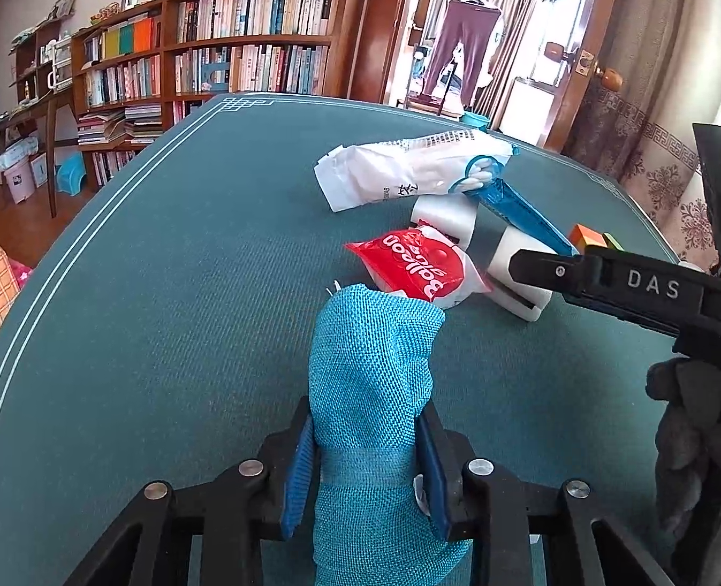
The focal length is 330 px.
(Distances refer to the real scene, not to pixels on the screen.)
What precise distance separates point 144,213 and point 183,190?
41mm

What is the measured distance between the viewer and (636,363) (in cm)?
18.9

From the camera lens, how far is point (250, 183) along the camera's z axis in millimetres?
261

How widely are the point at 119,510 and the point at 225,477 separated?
0.274 ft

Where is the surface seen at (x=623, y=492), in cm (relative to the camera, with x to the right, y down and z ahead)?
(15.4, 11.2, 11.9)

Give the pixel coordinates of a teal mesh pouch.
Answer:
(372,371)

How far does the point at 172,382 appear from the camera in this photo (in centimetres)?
13.5

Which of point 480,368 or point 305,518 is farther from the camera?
point 480,368

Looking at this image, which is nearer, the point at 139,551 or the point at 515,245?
the point at 139,551

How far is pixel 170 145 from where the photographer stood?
1.009 feet

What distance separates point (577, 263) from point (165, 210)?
10.98 inches

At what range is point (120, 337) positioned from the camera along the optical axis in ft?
0.48

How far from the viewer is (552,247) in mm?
218

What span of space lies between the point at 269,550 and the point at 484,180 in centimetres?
23.9

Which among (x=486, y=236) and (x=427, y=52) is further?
(x=427, y=52)

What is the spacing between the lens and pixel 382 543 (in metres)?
0.08

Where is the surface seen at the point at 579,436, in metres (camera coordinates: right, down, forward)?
(0.125, 0.079, 0.143)

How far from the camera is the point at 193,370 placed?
142 mm
